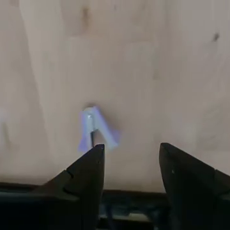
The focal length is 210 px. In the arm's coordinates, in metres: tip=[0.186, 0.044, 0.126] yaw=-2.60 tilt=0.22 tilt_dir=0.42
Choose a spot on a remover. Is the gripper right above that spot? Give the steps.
Remover: at (89, 119)
Going straight down, the gripper lands at: (146, 95)
Error right in the image ≈ -0.066 m
Error up in the image ≈ -0.032 m
Image right, in the arm's axes = (cos(yaw), sin(yaw)) = (cos(-2.60), sin(-2.60)) = (-0.857, -0.516)
Image up, in the arm's axes = (-sin(yaw), cos(yaw)) = (0.516, -0.857)
Move = error right × image right + error up × image up = -0.066 × (-0.857, -0.516) + (-0.032) × (0.516, -0.857) = (0.040, 0.061) m
Goal = tip + move = (0.186, 0.044) + (0.040, 0.061) = (0.226, 0.105) m
Distance to move = √(0.040² + 0.061²) = 0.073 m
Lined up (within 0.02 m)? 0.073 ≥ 0.02, so no
